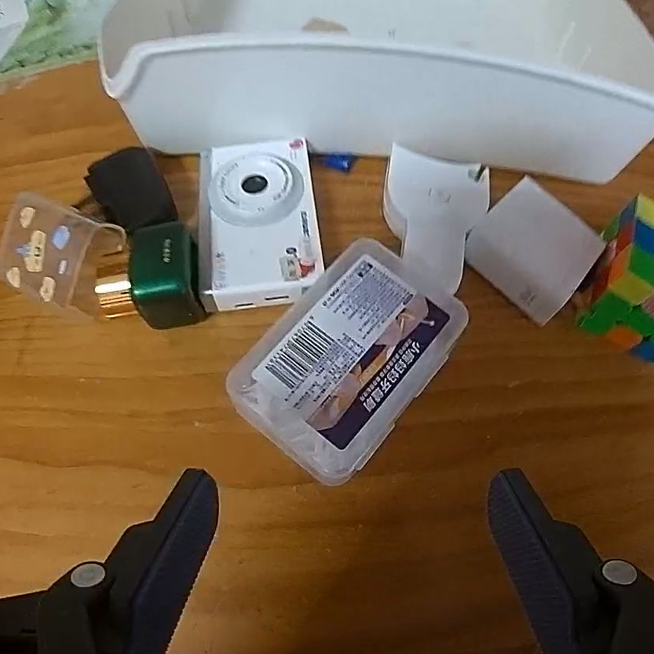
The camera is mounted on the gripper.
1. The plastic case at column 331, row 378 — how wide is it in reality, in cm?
Approx. 5.7 cm
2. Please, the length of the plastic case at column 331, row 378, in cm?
Approx. 8.9 cm
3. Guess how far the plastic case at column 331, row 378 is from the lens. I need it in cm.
Approx. 17.6 cm
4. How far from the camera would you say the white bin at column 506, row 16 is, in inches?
Approx. 13.0 in
